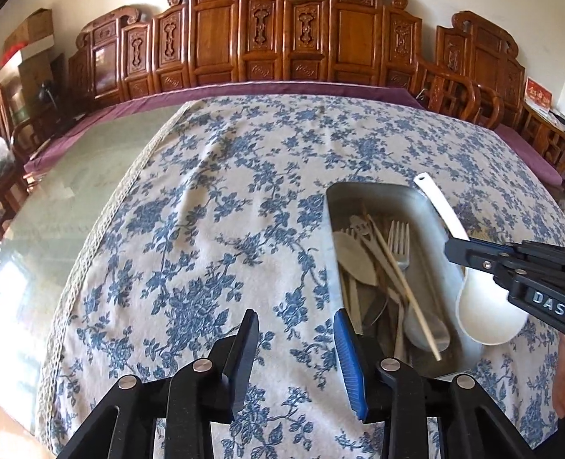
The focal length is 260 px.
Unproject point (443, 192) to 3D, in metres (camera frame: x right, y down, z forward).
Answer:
(0.255, -0.064, 0.351)

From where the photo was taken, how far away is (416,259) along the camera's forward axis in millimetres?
264

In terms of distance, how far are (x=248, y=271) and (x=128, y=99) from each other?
1508mm

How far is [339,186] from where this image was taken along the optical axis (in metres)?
0.27

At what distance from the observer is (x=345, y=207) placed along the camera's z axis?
27.9 cm

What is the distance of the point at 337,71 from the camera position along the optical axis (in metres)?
1.09

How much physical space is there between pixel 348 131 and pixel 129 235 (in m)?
0.42

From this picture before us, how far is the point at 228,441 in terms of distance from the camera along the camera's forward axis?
14.8cm

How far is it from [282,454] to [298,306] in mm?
135

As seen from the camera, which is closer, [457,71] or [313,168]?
[313,168]

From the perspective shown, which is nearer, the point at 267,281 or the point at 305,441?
the point at 305,441

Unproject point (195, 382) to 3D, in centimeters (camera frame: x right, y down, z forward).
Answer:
(-2.9, 4.8, 6.8)

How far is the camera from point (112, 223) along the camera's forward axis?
0.31 metres

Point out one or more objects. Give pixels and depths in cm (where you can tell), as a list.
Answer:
- long-handled white plastic ladle [488, 315]
- shallow rectangular grey metal tray [341, 195]: 27.6 cm
- blue-flowered white tablecloth [214, 218]: 31.2 cm

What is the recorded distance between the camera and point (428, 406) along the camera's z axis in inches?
2.26

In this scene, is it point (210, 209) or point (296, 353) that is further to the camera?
point (210, 209)

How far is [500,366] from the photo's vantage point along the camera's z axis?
16.6 centimetres

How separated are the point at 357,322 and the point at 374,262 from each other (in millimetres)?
66
